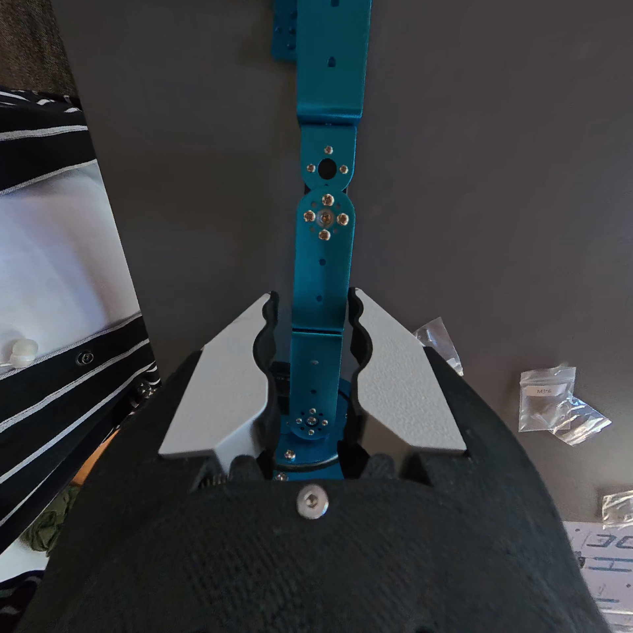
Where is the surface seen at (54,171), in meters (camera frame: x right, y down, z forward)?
(-0.180, -0.099, 0.182)

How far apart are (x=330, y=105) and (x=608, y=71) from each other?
0.160 metres

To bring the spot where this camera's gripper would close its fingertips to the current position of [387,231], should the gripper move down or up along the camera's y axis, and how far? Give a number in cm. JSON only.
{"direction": "up", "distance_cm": 4.4}

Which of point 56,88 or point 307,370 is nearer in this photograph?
point 307,370

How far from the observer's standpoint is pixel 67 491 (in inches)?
79.49

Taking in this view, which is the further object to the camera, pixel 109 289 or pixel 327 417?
pixel 109 289

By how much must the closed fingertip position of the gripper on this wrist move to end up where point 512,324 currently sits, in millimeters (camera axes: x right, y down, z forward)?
(152, 19, 50)

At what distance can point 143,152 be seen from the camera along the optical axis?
6.58 inches

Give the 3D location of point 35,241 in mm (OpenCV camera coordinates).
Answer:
(-196, -52, 185)

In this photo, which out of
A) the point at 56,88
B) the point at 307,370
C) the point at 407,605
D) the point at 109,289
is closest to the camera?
the point at 407,605

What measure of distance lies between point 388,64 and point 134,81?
14.3cm

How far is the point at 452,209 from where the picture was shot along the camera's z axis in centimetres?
17.2

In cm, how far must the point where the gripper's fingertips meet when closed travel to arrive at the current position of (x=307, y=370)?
4.5

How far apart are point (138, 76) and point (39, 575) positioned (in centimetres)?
32.2

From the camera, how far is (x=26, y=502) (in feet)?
0.695

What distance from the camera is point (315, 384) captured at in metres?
0.136

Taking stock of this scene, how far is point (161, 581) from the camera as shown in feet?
0.135

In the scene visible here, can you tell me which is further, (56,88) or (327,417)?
(56,88)

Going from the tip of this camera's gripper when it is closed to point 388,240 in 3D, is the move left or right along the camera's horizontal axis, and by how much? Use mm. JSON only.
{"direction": "right", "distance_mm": 51}

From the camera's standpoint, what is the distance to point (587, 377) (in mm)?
220

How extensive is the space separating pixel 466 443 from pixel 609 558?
493 mm

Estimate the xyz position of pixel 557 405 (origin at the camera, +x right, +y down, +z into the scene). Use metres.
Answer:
(0.205, 0.076, 0.226)

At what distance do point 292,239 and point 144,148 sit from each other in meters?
0.106

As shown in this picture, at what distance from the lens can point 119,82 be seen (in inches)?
5.99

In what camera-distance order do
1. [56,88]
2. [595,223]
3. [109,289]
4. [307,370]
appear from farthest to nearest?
1. [56,88]
2. [109,289]
3. [595,223]
4. [307,370]

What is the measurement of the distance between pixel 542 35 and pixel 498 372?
213mm

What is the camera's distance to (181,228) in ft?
0.612
